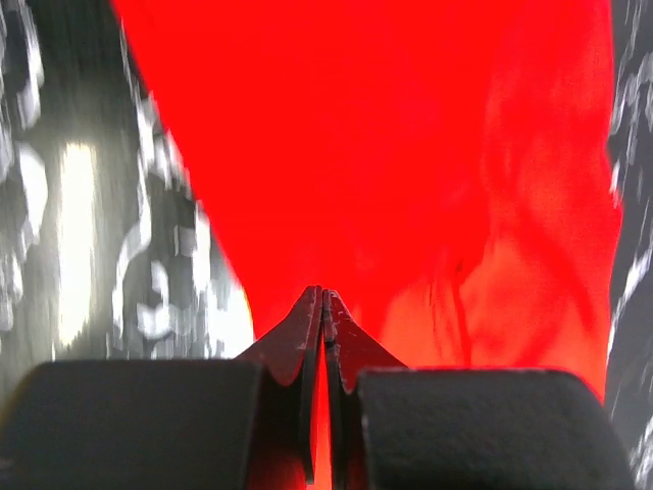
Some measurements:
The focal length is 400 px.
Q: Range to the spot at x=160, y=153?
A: 16.9 cm
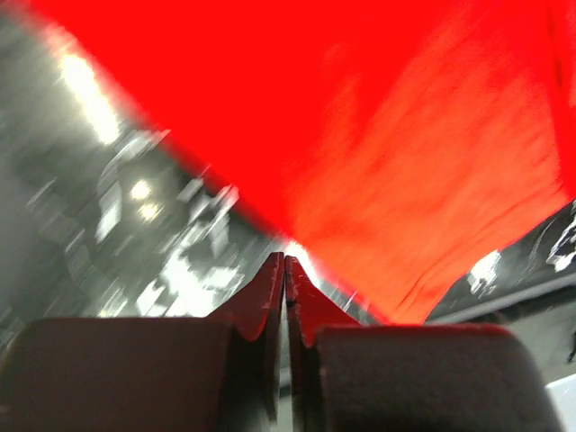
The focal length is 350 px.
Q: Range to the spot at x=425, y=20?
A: 12.0 cm
